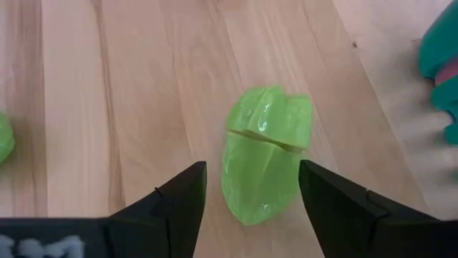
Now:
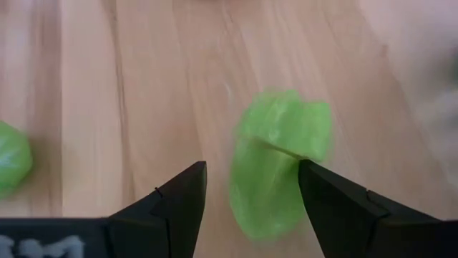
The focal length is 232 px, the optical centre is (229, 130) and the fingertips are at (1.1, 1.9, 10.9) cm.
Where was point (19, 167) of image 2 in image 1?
[3, 145]
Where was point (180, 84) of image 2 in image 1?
[166, 74]
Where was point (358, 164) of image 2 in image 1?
[333, 151]
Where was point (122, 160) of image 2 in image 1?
[109, 145]
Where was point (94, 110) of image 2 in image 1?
[78, 95]
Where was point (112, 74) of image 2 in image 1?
[97, 61]
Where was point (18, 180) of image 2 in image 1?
[1, 160]
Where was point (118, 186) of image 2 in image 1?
[105, 171]
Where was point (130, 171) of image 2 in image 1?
[117, 156]
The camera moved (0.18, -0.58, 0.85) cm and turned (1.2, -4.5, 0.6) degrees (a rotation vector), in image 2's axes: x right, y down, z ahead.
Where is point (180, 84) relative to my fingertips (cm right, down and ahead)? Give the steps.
In image 1: (166, 74)
Lens distortion: small
Corrected for the turn = (166, 74) rotated by (-1.2, 4.5, -0.6) degrees = (185, 81)
Disparity in x = 185 − 180 = 5 px, too small to triangulate
Estimated depth ≈ 16.6 cm
Right of the camera = (x − centre x) × depth / focal length = (180 − 229) × 16.6 / 232 = -3.5 cm
Down from the camera = (y − centre y) × depth / focal length = (84 − 130) × 16.6 / 232 = -3.3 cm
Offset = (right, down, depth) − fingertips = (-3.5, -3.3, 16.6) − (1.1, 1.9, 10.9) = (-4.6, -5.2, 5.7) cm
Between the fingers? no
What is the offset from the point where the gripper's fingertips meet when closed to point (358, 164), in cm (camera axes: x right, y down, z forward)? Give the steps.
In image 1: (333, 151)
Lens distortion: small, but there's too little parallax to triangulate reliably
Estimated depth ≈ 14.2 cm
Right of the camera = (x − centre x) × depth / focal length = (358 − 229) × 14.2 / 232 = 7.9 cm
Down from the camera = (y − centre y) × depth / focal length = (164 − 130) × 14.2 / 232 = 2.1 cm
Offset = (right, down, depth) − fingertips = (7.9, 2.1, 14.2) − (1.1, 1.9, 10.9) = (6.8, 0.2, 3.3) cm
Between the fingers? no
